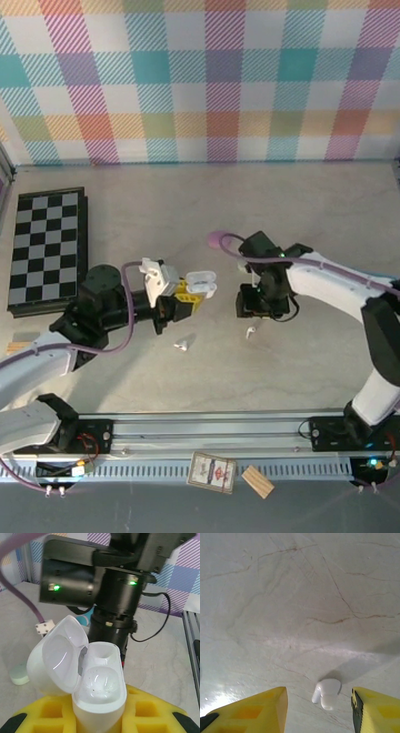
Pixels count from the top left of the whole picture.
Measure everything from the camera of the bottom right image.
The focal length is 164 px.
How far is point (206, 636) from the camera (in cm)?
14.5
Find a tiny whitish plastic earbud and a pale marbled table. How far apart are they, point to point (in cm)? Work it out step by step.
Tiny whitish plastic earbud: at (326, 693), depth ≈ 12.6 cm
Pale marbled table: at (351, 595), depth ≈ 10.4 cm
Difference in the image plane ≈ 7.1 cm
Depth difference = 12.6 - 10.4 = 2.2 cm
Straight-line distance = √(difference in the image plane² + depth difference²) = √(7.1² + 2.2²) = 7.4 cm
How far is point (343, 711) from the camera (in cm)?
14.2
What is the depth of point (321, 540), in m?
0.096
